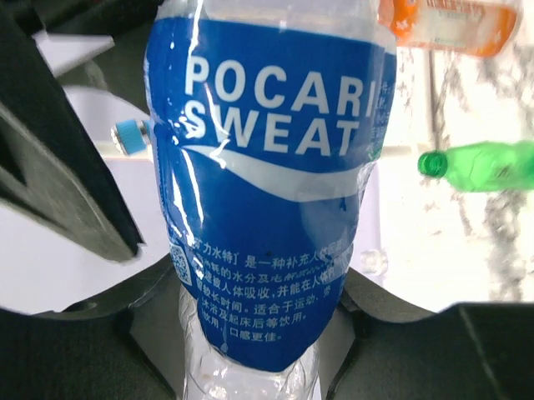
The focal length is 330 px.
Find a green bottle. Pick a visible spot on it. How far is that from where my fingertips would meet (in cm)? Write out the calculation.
Where the fingertips would meet: at (254, 245), depth: about 14.9 cm
Green bottle: at (485, 166), depth: about 35.2 cm
Ahead = object depth - fingertip depth = 35.2 - 14.9 = 20.3 cm
Right of the fingertips: about 24.1 cm
Down from the fingertips: about -6.0 cm
Straight-line distance = sqrt(ahead^2 + right^2 + down^2) = sqrt(20.3^2 + 24.1^2 + (-6.0)^2) = 32.1 cm
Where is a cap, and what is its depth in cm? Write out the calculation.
Pixel: (432, 162)
Edge pixels: (433, 152), (433, 177)
Size in the image = 177 - 152 = 25 px
True size: about 2.8 cm
Distance from the camera = focal length * true size / size in the image = 330 * 2.8 / 25 = 37.0 cm
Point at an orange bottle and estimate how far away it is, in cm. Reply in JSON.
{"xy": [468, 27], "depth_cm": 40.7}
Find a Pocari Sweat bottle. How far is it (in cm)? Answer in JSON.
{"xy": [269, 93], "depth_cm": 6.1}
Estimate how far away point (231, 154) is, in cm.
6.6
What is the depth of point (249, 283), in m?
0.076
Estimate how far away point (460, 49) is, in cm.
43.5
